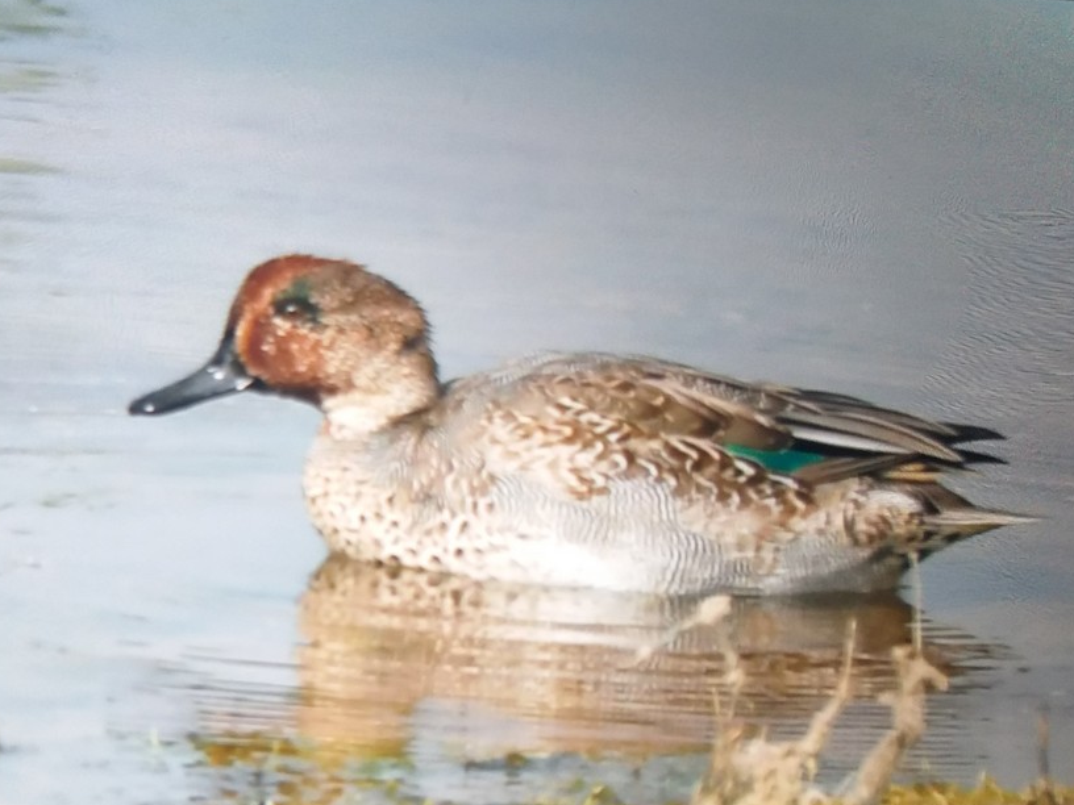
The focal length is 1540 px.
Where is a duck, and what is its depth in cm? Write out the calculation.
Position in the image: (578, 457)
Edges: (136, 400), (1025, 520)
Size in the image = √((1025 − 136)² + (520 − 400)²) = 897 px
True size ≈ 30.1 cm
Distance from the camera = focal length × true size ÷ size in the image = 1540 × 30.1 ÷ 897 = 51.7 cm
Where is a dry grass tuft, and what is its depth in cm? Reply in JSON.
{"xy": [783, 791], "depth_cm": 51.8}
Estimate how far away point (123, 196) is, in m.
0.511
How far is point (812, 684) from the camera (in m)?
0.522
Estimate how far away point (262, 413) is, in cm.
51.4
